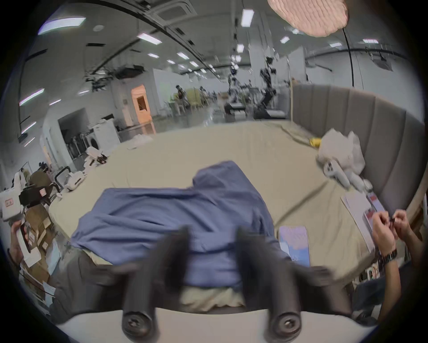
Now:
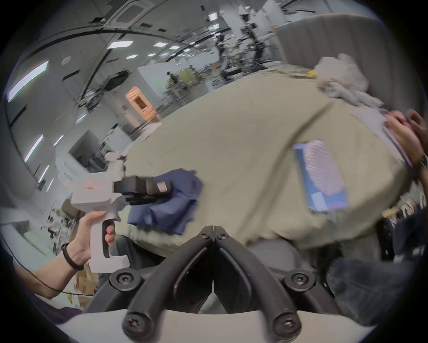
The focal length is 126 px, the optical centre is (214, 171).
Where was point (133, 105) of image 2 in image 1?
[134, 102]
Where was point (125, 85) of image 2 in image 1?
[135, 80]
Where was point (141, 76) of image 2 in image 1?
[153, 78]
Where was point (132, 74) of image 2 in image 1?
[146, 72]
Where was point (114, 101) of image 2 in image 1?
[119, 91]
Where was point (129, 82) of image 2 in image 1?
[140, 79]
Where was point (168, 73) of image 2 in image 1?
[177, 86]
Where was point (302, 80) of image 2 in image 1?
[303, 146]
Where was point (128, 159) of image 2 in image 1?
[107, 162]
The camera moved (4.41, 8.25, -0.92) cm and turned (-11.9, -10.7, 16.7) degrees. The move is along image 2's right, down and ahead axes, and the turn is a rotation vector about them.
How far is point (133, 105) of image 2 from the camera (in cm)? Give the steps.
Same point in image 1: (134, 102)
Lens distortion: too large to triangulate
Depth by eye ≈ 576.6 cm
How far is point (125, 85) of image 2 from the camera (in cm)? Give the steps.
Same point in image 1: (135, 80)
Lens distortion: too large to triangulate
Depth by eye ≈ 489.4 cm
